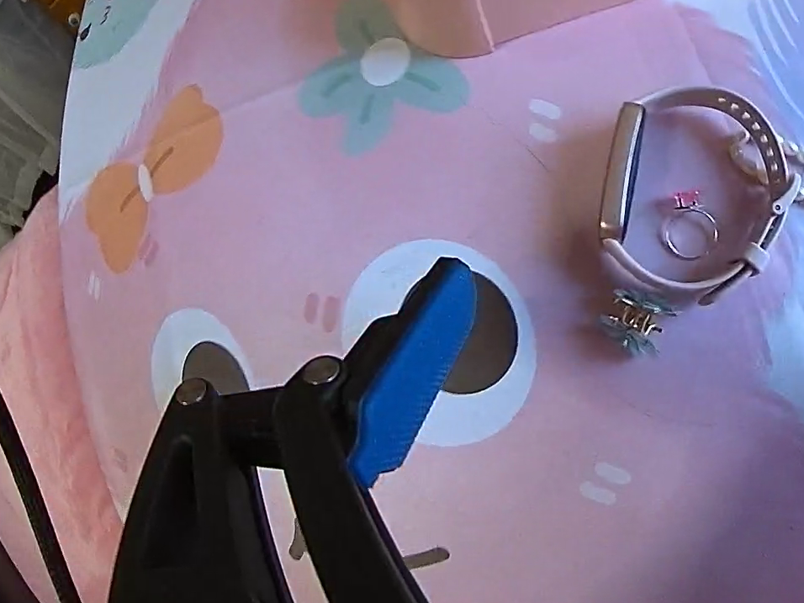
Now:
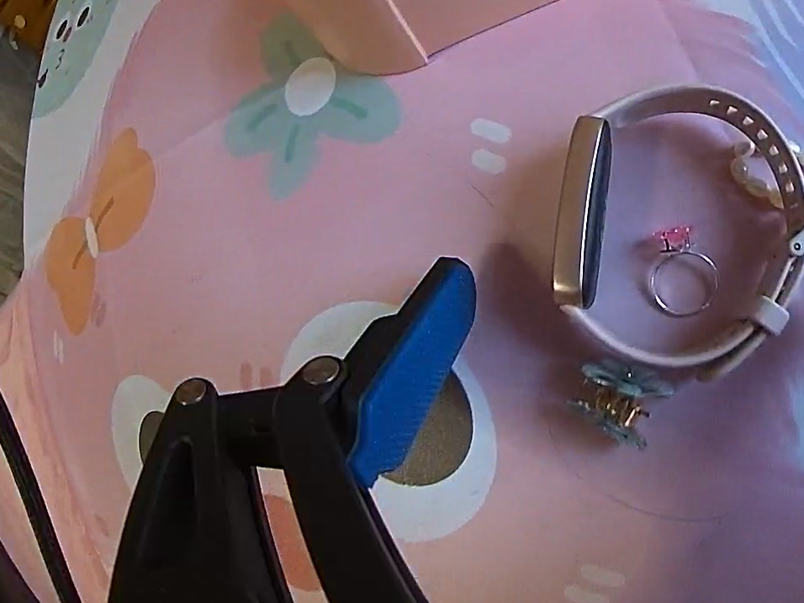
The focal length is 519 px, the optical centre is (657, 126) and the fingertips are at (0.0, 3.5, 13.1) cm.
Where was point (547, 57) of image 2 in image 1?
[591, 55]
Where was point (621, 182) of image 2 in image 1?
[648, 155]
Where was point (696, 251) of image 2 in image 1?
[702, 210]
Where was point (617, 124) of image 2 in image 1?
[650, 110]
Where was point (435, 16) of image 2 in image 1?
[506, 16]
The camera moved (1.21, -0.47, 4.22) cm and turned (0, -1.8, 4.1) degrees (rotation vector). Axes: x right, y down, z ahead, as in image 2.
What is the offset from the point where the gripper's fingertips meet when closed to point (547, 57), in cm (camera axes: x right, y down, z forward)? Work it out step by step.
Match in image 1: (591, 55)
Lens distortion: small
Corrected for the turn = (591, 55) rotated by (0, 1.8, -4.1) degrees = (603, 60)
Disparity in x = 603 - 547 = 56 px
Pixels from centre = 603 - 657 = -54 px
Depth = (focal length * move right - pixels from centre * move ahead) / disparity = (519 * 1.21 - (-54) * 4.22) / 56 = (627.99 - (-227.88)) / 56 = 855.87 / 56 = 15.3 cm
Right of the camera = (x - centre x) * depth / focal length = (547 - 657) * 15.3 / 519 = -3.2 cm
Down from the camera = (y - centre y) * depth / focal length = (57 - 126) * 15.3 / 519 = -2.0 cm
From the fingertips = (right, down, depth) - fingertips = (-3.2, -2.0, 15.3) - (0.0, 3.5, 13.1) = (-3.2, -5.5, 2.2) cm
Between the fingers? no
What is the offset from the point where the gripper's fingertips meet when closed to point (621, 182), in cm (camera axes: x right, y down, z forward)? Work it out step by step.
Match in image 1: (648, 155)
Lens distortion: small
Corrected for the turn = (648, 155) rotated by (0, 1.8, -4.1) degrees = (666, 155)
Disparity in x = 666 - 621 = 45 px
Pixels from centre = 666 - 657 = 9 px
Depth = (focal length * move right - pixels from centre * move ahead) / disparity = (519 * 1.21 - 9 * 4.22) / 45 = (627.99 - 37.98) / 45 = 590.01 / 45 = 13.1 cm
Right of the camera = (x - centre x) * depth / focal length = (621 - 657) * 13.1 / 519 = -0.9 cm
Down from the camera = (y - centre y) * depth / focal length = (182 - 126) * 13.1 / 519 = 1.4 cm
From the fingertips = (right, down, depth) - fingertips = (-0.9, 1.4, 13.1) - (0.0, 3.5, 13.1) = (-0.9, -2.1, 0.0) cm
Between the fingers? no
